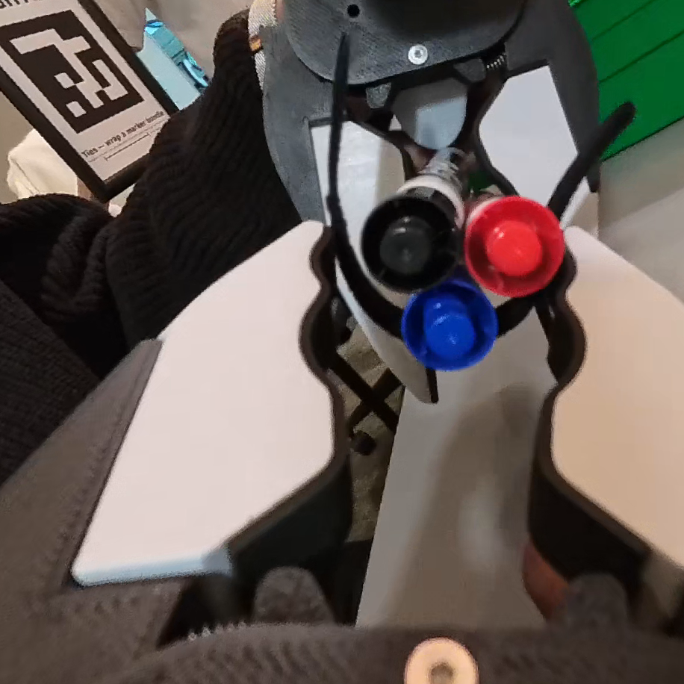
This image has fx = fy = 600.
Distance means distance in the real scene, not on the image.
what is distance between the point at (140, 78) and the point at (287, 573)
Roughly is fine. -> 103 centimeters
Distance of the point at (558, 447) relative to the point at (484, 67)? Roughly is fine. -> 13 centimeters
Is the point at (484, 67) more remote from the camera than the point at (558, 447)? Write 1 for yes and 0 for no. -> 1
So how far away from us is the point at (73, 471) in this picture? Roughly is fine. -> 8 centimeters
